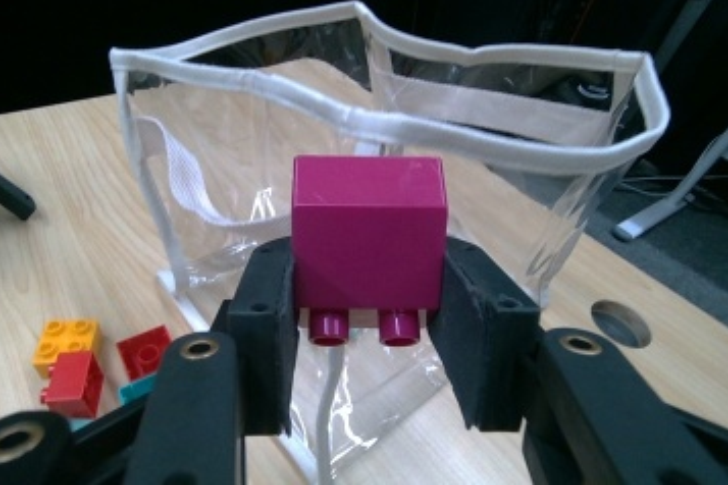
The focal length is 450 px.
Depth reading at the magenta plastic building block at 368,200? -> 93 mm
What width must the gripper clear to close on the magenta plastic building block at 368,200? -> 32 mm
